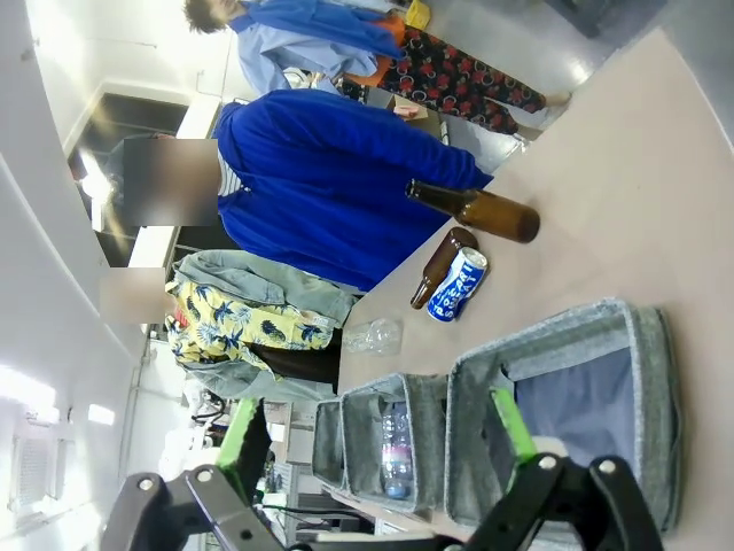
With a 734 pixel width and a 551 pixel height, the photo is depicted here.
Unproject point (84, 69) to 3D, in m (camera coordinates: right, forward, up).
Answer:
(-3.193, 3.420, 2.427)

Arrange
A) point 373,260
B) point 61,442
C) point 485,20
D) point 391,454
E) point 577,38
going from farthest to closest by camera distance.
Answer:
point 61,442, point 485,20, point 577,38, point 373,260, point 391,454

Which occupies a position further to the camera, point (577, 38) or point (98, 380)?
point (98, 380)

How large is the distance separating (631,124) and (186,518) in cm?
52.6

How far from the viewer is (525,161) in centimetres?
58.3

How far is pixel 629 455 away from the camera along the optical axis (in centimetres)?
32.0

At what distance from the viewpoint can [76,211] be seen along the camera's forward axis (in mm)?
2836

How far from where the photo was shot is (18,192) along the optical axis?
1868mm

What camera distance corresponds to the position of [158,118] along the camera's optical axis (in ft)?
13.776

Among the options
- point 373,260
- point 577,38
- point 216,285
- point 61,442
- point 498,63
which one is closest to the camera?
point 373,260

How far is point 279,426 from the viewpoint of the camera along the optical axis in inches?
93.89

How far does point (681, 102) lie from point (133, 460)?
21.177 feet

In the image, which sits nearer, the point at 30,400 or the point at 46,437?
the point at 30,400

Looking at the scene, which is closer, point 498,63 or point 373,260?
point 373,260

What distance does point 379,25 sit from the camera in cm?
130.0

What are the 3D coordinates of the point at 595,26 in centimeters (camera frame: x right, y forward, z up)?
(102.7, 140.3, 116.2)

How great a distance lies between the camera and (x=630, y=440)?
12.84 inches

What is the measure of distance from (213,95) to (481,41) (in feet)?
11.000

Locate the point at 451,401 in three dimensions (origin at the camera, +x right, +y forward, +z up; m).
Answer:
(0.109, 0.518, -0.151)

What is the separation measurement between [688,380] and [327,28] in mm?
1438

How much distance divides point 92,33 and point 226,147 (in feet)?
13.160

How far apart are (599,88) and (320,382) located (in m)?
1.293

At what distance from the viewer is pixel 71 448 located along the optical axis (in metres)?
2.937
